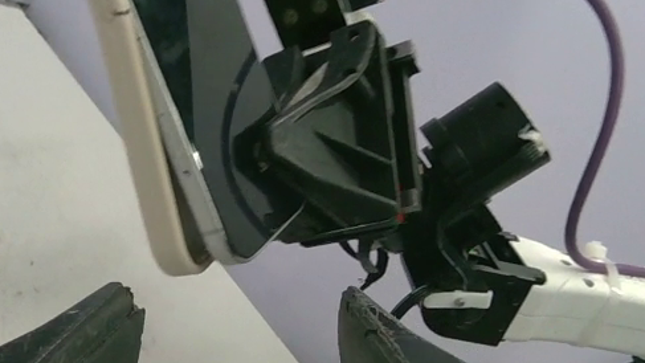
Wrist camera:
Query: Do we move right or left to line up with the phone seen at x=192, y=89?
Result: My answer: left.
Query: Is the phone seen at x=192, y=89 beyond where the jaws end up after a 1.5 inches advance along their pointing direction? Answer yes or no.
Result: yes
